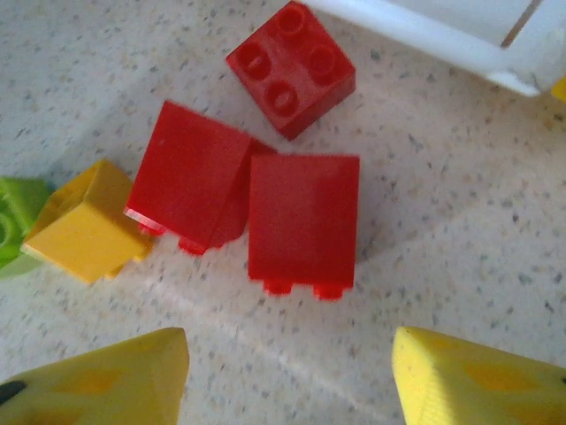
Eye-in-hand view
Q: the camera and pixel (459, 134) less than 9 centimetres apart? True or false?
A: false
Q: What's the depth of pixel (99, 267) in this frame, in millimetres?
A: approximately 133 millimetres
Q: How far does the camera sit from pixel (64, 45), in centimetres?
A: approximately 14.9 centimetres
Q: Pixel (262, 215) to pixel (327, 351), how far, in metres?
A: approximately 0.065 metres
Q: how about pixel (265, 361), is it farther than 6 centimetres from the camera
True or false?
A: true
